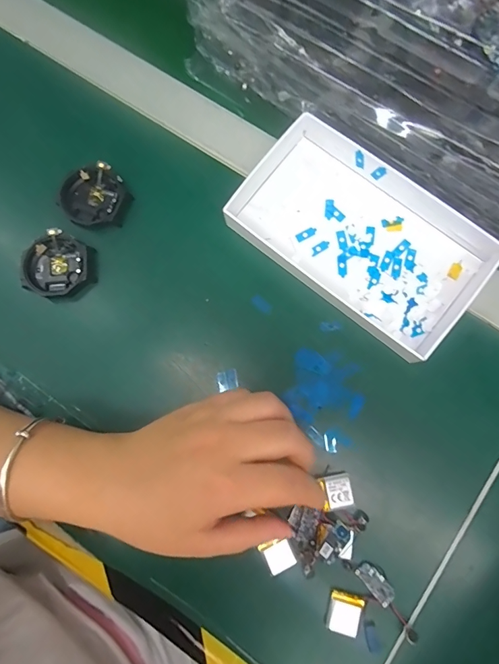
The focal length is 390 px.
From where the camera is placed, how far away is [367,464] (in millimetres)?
274

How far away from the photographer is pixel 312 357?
28.4 centimetres

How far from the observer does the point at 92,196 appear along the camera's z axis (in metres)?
0.310

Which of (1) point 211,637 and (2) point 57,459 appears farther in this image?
(1) point 211,637

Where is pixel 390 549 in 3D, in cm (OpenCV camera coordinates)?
(9.5, 14.8, 26.4)

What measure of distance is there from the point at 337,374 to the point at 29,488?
0.206 metres

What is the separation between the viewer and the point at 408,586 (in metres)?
0.259

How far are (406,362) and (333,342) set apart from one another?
0.054 m

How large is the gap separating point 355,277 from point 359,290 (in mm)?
10

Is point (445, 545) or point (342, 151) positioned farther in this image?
point (342, 151)

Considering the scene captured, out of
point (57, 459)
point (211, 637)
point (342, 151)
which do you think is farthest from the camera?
point (342, 151)

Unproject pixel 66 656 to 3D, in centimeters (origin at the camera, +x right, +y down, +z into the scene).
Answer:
(-11.5, 20.4, 24.5)

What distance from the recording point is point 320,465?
27.3 centimetres

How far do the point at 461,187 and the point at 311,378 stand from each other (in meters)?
0.174

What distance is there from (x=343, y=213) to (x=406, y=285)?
73mm

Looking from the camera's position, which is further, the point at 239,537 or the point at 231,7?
the point at 231,7

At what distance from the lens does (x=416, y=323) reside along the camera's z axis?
0.284 m

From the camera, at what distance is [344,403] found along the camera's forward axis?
28.2 centimetres

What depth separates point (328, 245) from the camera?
298 mm

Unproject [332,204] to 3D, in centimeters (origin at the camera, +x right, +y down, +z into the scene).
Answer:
(6.4, -9.9, 30.1)

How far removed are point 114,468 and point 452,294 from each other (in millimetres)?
256

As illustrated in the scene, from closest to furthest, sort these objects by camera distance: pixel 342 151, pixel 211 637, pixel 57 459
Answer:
1. pixel 57 459
2. pixel 211 637
3. pixel 342 151

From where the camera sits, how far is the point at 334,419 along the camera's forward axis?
0.918 feet
